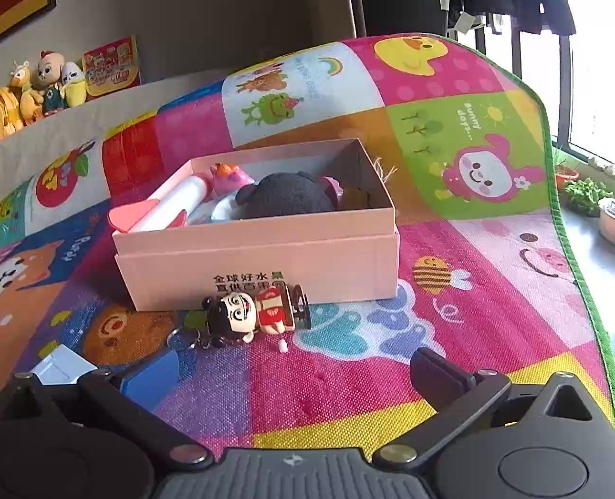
1. What's the depth to point (560,342)? Use centimetres.
About 18.7 cm.
2. What's the depth to point (369,145)? Use centimetres.
About 42.7 cm.
3. Let me know the depth of point (284,233). Use centimetres.
About 22.3 cm.
4. How much is the distance from point (19,62) to point (286,424)? Use centimetres.
About 179.3 cm.
